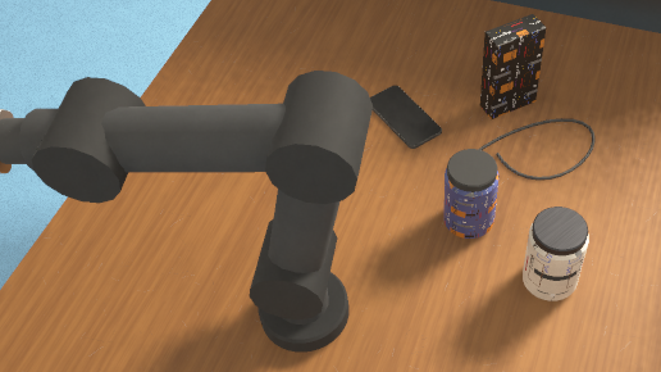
[request] If I'm looking through this camera, how far away is the phone at (405, 117)?
Options: 1.48m | 0.91m | 0.56m | 0.34m
[reply] 1.48m
[request] Would you say the jar at (555, 253) lies more than 2m from where the camera is?
Options: No | Yes
[reply] No
[request] Farther one, the point at (486, 80) or the point at (561, 241)?
Options: the point at (486, 80) | the point at (561, 241)
[reply] the point at (486, 80)
[request] dist the phone at (405, 117) to the jar at (555, 253)?
Options: 0.21m | 0.44m | 0.93m
[reply] 0.44m
[request] Is the distance from the camera to the point at (83, 184) smaller than the distance from the camera to the point at (484, 176)?
Options: Yes | No
[reply] Yes
[request] I want to know how far the point at (461, 134) is from the camera.
Options: 14.48m | 1.45m | 3.13m | 6.73m
[reply] 1.45m
